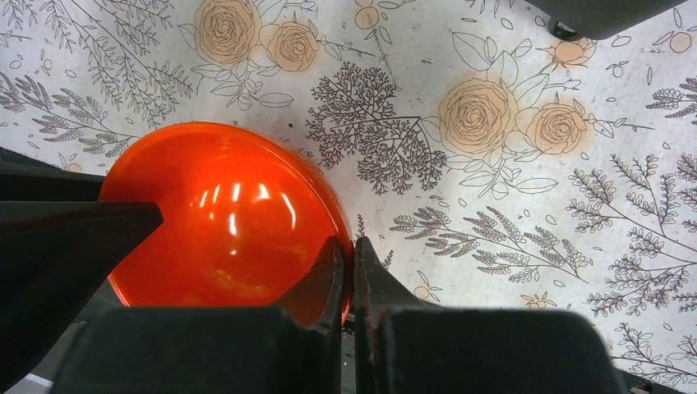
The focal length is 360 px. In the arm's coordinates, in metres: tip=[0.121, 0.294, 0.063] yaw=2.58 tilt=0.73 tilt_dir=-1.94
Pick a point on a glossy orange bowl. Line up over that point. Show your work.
Glossy orange bowl: pixel (242, 196)
Where the gripper would land: (368, 216)
Offset right in the image ≈ -0.054 m
Offset up in the image ≈ 0.018 m
Image right, in the arm's axes = (cos(yaw), sin(yaw)) = (cos(2.58), sin(2.58)) = (-0.846, 0.533)
Image up, in the arm's axes = (-sin(yaw), cos(yaw)) = (-0.533, -0.846)
Move = offset right × image right + offset up × image up = -0.054 × (-0.846, 0.533) + 0.018 × (-0.533, -0.846) = (0.036, -0.044) m
New position = tip + move = (0.121, 0.294) + (0.036, -0.044) = (0.157, 0.250) m
Distance to move = √(0.036² + (-0.044)²) = 0.057 m
Lined up before moving (within 0.02 m)? 0.057 ≥ 0.02, so no
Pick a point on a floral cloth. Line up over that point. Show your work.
Floral cloth: pixel (497, 139)
Where the gripper would land: (368, 216)
Offset right in the image ≈ 0.069 m
Offset up in the image ≈ 0.045 m
Image right, in the arm's axes = (cos(yaw), sin(yaw)) = (cos(2.58), sin(2.58)) = (-0.846, 0.533)
Image up, in the arm's axes = (-sin(yaw), cos(yaw)) = (-0.533, -0.846)
Move = offset right × image right + offset up × image up = 0.069 × (-0.846, 0.533) + 0.045 × (-0.533, -0.846) = (-0.082, -0.001) m
New position = tip + move = (0.121, 0.294) + (-0.082, -0.001) = (0.039, 0.293) m
Distance to move = √((-0.082)² + (-0.001)²) = 0.082 m
Lined up before moving (within 0.02 m)? 0.082 ≥ 0.02, so no
